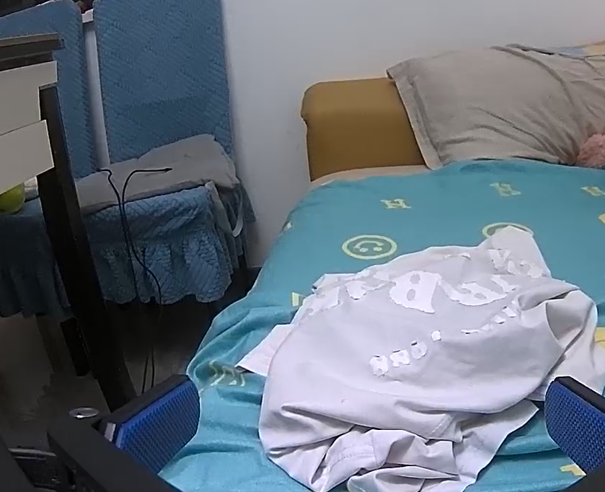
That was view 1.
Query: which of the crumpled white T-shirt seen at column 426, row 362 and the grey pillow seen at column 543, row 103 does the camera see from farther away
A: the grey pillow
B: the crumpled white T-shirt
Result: A
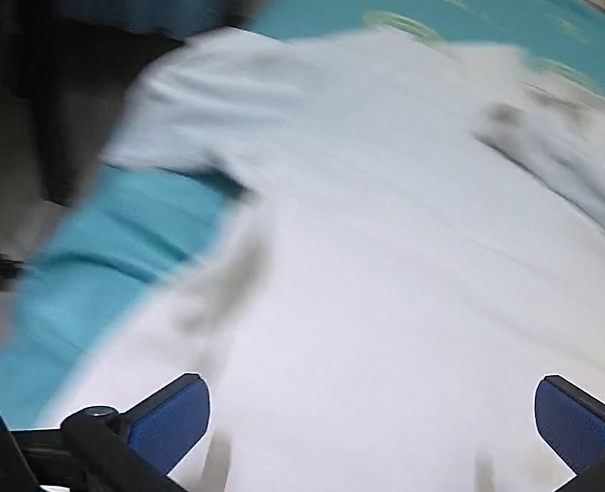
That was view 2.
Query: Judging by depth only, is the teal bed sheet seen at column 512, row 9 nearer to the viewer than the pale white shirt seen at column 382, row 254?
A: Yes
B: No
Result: B
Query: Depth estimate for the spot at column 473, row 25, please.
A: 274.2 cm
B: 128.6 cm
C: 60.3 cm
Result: C
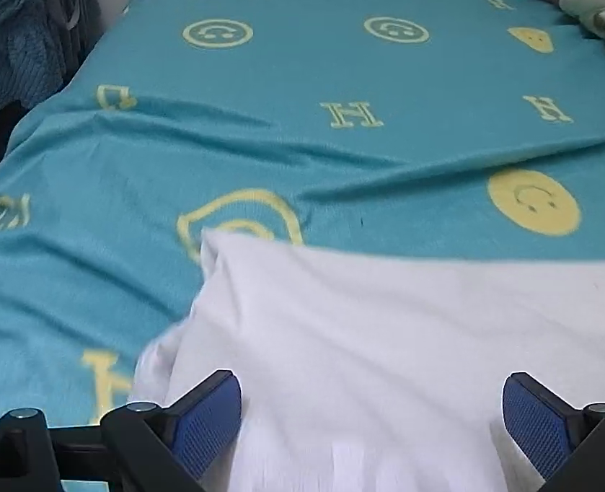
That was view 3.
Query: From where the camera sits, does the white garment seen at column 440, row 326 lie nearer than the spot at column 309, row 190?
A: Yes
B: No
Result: A
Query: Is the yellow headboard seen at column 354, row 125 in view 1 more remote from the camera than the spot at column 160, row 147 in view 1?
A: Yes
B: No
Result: B
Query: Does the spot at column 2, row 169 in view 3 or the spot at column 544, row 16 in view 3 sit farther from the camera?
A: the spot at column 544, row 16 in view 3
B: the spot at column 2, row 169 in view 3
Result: A
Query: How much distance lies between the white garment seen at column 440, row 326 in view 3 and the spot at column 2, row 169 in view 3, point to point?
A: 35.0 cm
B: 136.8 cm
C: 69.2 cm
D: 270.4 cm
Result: A
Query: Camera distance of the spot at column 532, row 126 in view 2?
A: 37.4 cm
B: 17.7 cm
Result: A
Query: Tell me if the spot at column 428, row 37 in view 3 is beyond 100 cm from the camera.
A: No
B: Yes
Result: A
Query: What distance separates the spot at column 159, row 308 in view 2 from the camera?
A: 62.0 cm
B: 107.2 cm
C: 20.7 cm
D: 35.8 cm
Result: C
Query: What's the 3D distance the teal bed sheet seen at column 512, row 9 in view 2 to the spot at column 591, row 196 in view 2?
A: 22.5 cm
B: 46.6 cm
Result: B
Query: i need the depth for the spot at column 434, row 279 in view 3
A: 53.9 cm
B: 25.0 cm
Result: B
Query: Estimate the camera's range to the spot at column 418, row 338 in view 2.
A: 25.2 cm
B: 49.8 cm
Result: A
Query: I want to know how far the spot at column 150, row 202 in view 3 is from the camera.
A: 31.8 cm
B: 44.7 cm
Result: A
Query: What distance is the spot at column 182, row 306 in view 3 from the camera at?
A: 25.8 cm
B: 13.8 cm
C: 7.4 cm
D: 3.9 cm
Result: A
